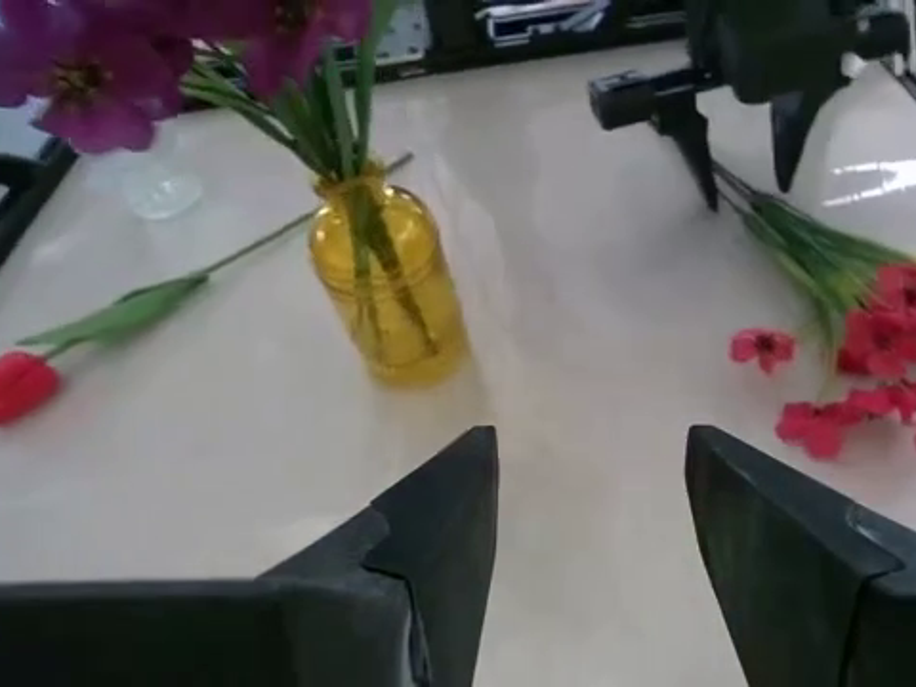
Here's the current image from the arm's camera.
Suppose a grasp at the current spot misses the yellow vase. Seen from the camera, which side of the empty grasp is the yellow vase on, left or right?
left
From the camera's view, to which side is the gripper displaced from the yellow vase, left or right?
right
